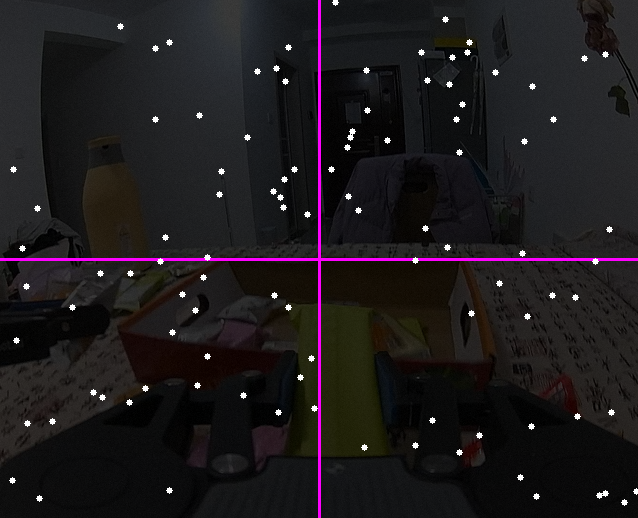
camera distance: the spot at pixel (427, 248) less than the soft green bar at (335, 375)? No.
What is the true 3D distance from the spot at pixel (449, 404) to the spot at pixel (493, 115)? 9.7 ft.
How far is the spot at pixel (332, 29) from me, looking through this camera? 13.3 ft.
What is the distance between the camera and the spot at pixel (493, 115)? 8.0 ft.
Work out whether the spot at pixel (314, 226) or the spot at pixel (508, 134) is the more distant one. The spot at pixel (314, 226).
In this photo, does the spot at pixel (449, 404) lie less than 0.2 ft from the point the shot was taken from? No.
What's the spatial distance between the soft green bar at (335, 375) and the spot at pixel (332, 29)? 16.5 ft.
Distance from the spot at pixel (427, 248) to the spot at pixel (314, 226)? 12.9 ft.
